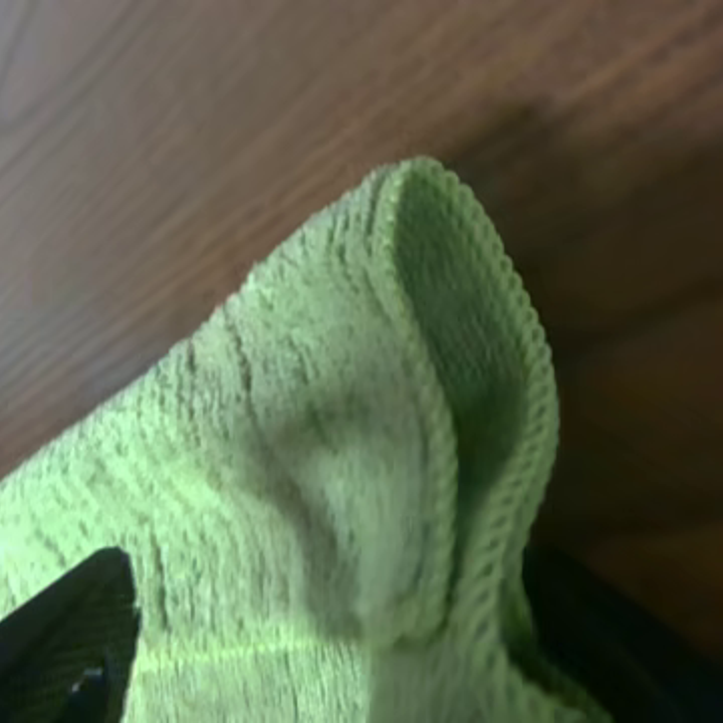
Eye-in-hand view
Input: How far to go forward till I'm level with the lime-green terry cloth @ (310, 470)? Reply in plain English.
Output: Along the gripper's pointing direction, the lime-green terry cloth lies ahead of the fingertips by 13mm.
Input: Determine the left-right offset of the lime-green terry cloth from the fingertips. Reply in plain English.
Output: The side-to-side move that centers the gripper on the lime-green terry cloth is 2mm to the left.
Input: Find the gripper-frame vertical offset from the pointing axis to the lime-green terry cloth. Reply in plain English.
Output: For the arm to point straight at the lime-green terry cloth, its up/down shift in the gripper's own frame is 13mm up.
